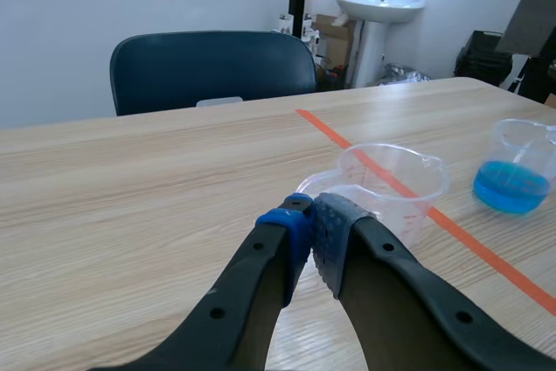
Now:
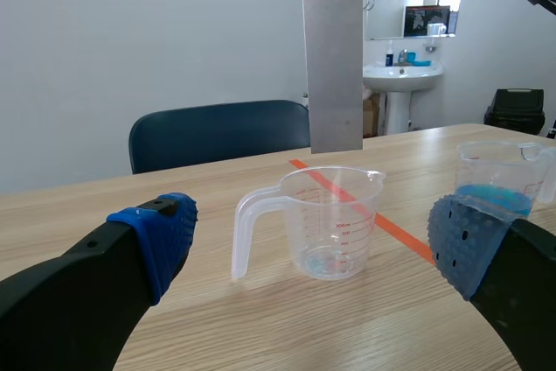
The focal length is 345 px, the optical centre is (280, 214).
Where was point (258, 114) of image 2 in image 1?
[254, 48]
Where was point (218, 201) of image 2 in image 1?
[235, 159]
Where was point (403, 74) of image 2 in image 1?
[384, 3]
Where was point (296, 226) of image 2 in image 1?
hidden
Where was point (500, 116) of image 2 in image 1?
[472, 60]
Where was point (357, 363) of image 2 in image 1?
hidden
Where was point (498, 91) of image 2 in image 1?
[475, 32]
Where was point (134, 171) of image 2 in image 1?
[118, 110]
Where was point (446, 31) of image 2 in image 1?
out of view
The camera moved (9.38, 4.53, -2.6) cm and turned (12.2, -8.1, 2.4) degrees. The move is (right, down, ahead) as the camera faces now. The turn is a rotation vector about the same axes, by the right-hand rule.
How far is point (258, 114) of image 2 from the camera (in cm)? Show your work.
Same point in image 1: (254, 48)
Lens distortion: small
Corrected for the turn = (254, 48) rotated by (-12.2, 8.1, -2.4) degrees = (298, 132)
Parallax in x = 298 - 258 = 40 px
Pixels from centre = 298 - 280 = 18 px
Depth = (focal length * move right - pixels from centre * move ahead) / parallax = (345 * 9.38 - 18 * (-2.6)) / 40 = (3236.1 - (-46.8)) / 40 = 3282.9 / 40 = 82.1 cm
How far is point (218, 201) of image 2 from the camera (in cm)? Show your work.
Same point in image 1: (235, 159)
Lens distortion: small
Corrected for the turn = (235, 159) rotated by (-12.2, 8.1, -2.4) degrees = (284, 234)
Parallax in x = 284 - 218 = 66 px
Pixels from centre = 284 - 280 = 4 px
Depth = (focal length * move right - pixels from centre * move ahead) / parallax = (345 * 9.38 - 4 * (-2.6)) / 66 = (3236.1 - (-10.4)) / 66 = 3246.5 / 66 = 49.2 cm
